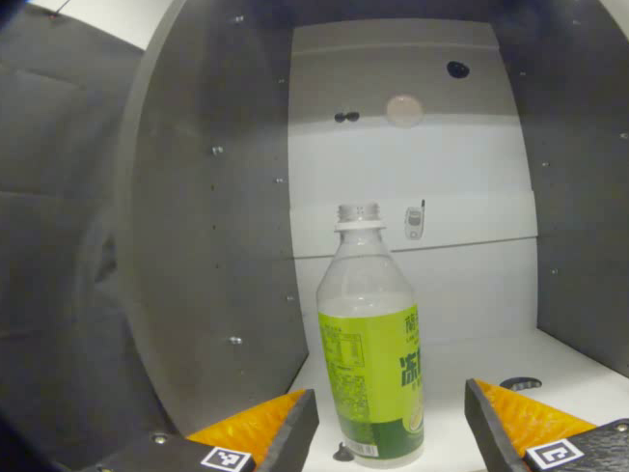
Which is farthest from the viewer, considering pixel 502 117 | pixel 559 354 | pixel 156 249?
pixel 502 117

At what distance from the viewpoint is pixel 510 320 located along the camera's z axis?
385 mm

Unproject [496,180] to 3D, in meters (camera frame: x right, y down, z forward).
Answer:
(0.264, -0.094, 0.389)

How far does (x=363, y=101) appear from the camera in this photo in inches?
16.37

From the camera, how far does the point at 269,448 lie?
84 mm

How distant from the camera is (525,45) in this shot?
28.8 centimetres

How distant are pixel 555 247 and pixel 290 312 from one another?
14.58 inches

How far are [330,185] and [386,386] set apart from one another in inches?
12.68

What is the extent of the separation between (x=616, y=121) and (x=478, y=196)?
0.24m

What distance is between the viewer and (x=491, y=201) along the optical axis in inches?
15.41

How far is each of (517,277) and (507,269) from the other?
23mm

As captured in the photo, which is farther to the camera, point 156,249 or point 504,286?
point 504,286

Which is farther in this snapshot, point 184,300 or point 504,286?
point 504,286

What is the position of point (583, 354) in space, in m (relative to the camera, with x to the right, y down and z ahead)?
(0.318, 0.176, 0.245)

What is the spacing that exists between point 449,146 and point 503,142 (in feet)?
0.30

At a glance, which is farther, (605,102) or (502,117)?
(502,117)

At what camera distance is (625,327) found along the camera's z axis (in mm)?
173

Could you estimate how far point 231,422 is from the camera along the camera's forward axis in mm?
100

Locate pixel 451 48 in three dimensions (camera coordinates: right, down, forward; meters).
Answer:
(0.211, -0.359, 0.389)

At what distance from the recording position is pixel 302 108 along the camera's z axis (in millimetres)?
428

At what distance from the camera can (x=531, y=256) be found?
1.254 ft

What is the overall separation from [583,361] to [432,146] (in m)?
0.39

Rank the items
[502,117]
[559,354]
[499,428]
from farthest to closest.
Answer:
1. [502,117]
2. [559,354]
3. [499,428]
